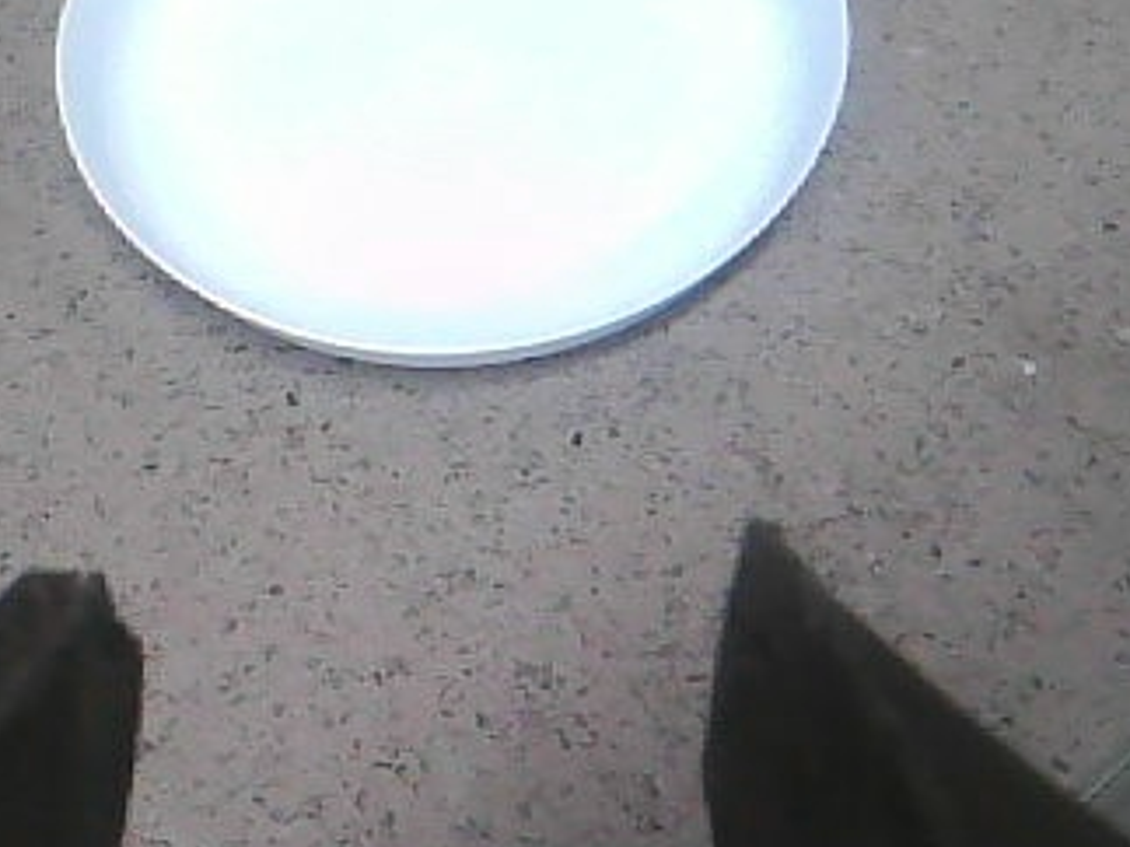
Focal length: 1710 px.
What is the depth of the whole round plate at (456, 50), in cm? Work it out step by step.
True span ~ 18.1 cm
Edges: (57, 59), (844, 59)
Span in the image = 844 - 57 = 787 px
Distance from the camera = focal length * true span / span in the image = 1710 * 18.1 / 787 = 39.3 cm
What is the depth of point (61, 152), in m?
0.41
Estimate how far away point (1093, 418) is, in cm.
35.3
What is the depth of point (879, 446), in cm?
35.3
